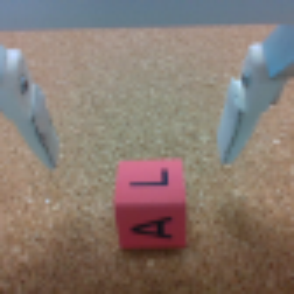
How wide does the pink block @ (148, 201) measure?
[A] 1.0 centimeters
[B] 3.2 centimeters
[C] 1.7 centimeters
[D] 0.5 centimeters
B
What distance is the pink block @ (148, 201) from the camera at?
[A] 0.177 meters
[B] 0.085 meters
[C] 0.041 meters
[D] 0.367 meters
A
